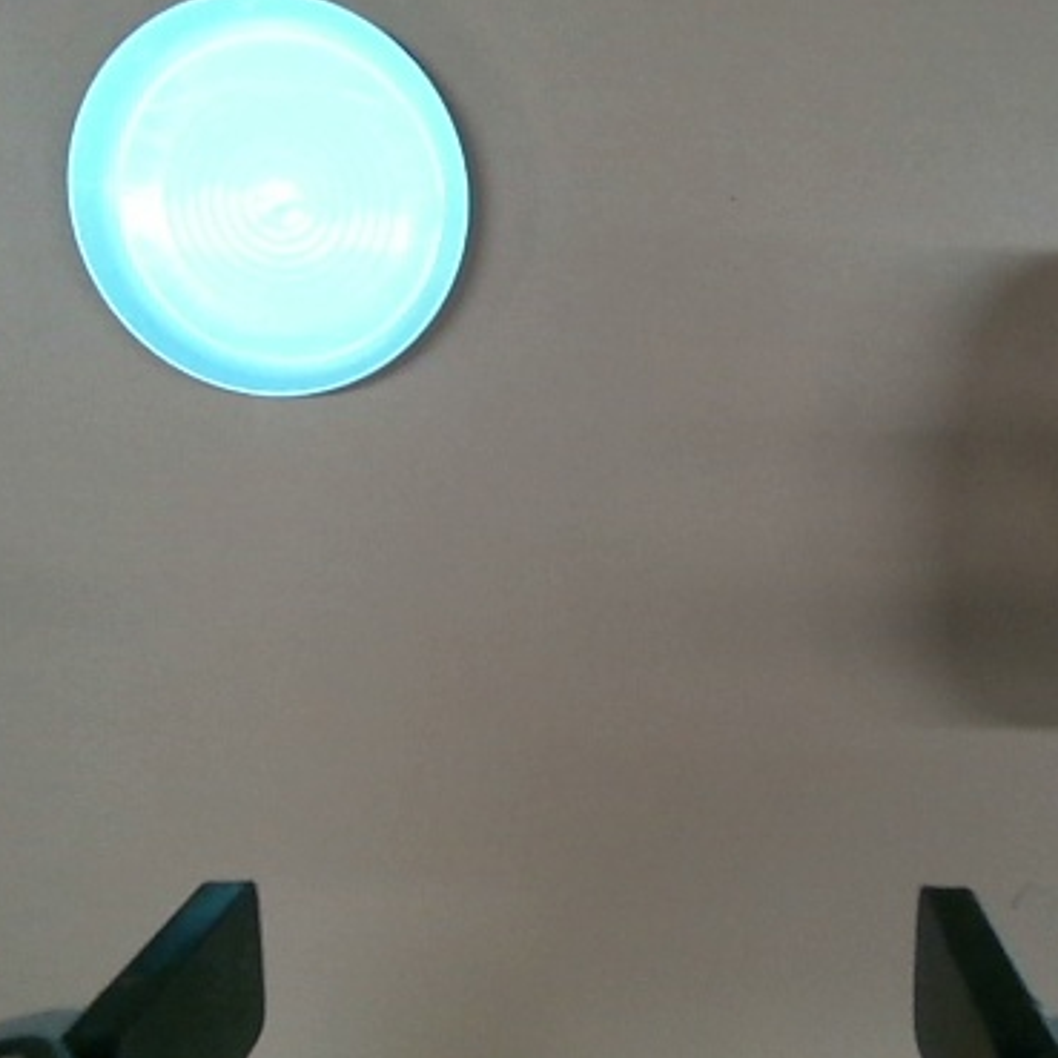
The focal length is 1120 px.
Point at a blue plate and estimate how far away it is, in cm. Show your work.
Location: (268, 179)
Opposite edges: (70, 192), (468, 192)
Size in pixels = 468 - 70 = 398 px
Real size ~ 18.6 cm
Distance = focal length * real size / size in pixels = 1120 * 18.6 / 398 = 52.3 cm
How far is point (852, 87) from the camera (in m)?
0.546
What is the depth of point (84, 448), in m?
0.554
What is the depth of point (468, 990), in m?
0.627
